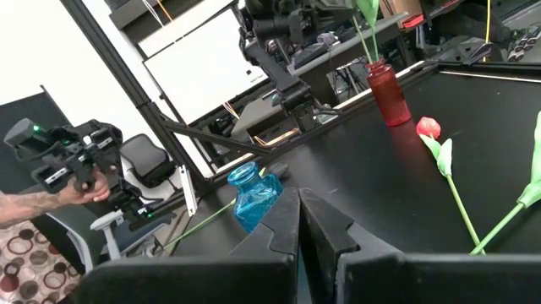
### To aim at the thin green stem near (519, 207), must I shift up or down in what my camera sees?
down

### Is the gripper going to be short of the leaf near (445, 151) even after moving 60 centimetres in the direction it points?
no

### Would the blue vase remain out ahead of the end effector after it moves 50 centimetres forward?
no

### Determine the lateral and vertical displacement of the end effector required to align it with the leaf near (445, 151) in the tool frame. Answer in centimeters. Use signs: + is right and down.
(23, 8)

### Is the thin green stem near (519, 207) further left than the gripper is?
no

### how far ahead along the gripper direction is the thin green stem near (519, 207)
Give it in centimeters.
13

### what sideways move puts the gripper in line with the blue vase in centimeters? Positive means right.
-3

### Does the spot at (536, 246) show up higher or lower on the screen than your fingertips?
lower

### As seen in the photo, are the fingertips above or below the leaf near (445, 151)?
below

